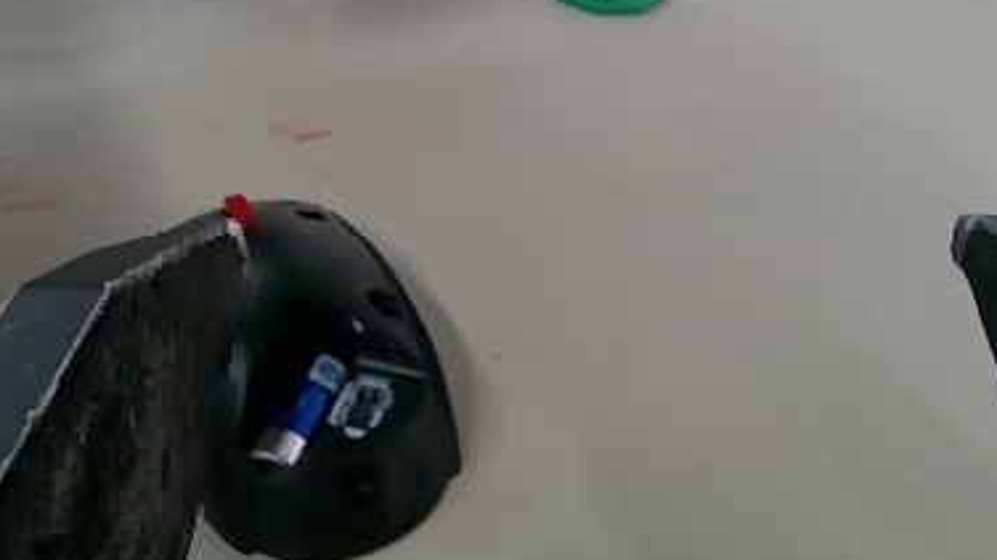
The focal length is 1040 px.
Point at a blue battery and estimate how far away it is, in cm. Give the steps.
Location: (293, 431)
Edges: (271, 460), (336, 359)
Span in the image = sqrt((336 - 271)^2 + (460 - 359)^2) = 120 px
Physical span ≈ 2.5 cm
Depth = focal length * physical span / span in the image = 1040 * 2.5 / 120 = 21.7 cm
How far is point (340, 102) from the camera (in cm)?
35.8
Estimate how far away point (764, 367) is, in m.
0.265
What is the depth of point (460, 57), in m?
0.387
